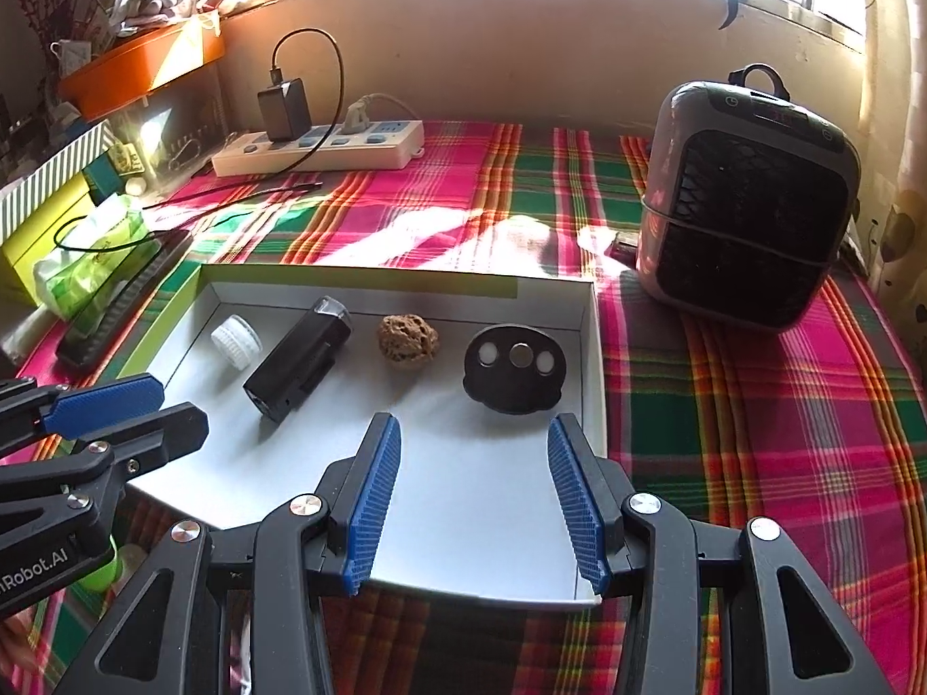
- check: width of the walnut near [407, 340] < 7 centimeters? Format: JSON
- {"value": true}
